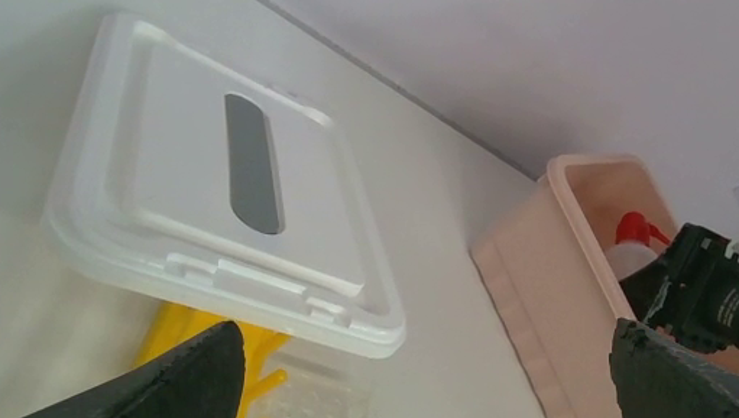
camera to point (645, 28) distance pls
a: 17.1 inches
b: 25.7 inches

b

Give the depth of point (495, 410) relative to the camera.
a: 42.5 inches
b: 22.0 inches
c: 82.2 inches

b

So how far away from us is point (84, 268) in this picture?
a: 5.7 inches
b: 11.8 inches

b

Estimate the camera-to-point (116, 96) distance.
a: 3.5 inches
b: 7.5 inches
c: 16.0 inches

c

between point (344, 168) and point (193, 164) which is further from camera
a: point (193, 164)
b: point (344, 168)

b

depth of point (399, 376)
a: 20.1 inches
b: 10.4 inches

a

